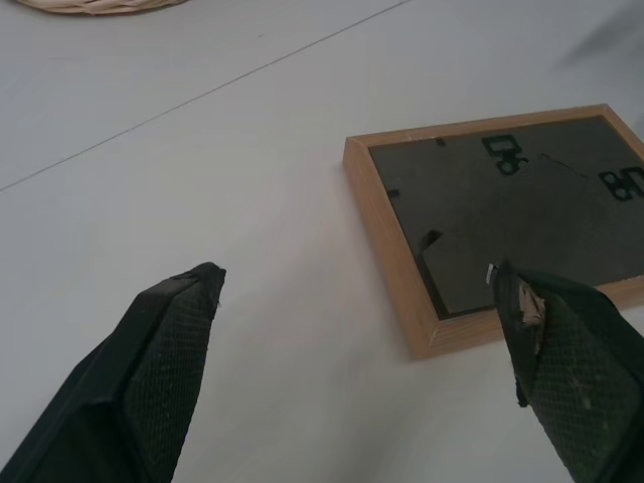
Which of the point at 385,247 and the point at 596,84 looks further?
the point at 596,84

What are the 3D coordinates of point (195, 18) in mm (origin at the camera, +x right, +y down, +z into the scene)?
(-94, -167, 291)

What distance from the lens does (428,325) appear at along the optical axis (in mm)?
157

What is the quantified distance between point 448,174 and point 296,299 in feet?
0.32

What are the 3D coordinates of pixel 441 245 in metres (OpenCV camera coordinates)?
(0.052, 0.001, 0.174)

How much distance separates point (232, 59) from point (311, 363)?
0.21 metres

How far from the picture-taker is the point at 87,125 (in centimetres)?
23.4

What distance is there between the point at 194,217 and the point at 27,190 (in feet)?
0.30

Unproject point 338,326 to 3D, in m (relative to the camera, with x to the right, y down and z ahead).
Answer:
(0.007, 0.037, 0.177)

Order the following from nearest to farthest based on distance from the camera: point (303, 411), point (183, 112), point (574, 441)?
point (574, 441)
point (303, 411)
point (183, 112)

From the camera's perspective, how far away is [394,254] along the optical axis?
17.4 centimetres

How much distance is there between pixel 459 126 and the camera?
0.21 m

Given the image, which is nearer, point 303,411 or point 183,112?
point 303,411

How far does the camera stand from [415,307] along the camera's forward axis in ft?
0.54

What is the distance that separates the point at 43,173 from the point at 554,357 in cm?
24.9

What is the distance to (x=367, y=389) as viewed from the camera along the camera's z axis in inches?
6.43

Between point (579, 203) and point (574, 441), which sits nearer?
point (574, 441)

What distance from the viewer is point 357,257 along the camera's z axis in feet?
0.64

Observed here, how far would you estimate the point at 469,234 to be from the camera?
17.7 cm

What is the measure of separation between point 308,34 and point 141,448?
29.3 centimetres

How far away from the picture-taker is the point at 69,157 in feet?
0.73

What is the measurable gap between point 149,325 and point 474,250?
0.469 feet

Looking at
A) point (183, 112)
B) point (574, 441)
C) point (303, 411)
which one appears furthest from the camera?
point (183, 112)
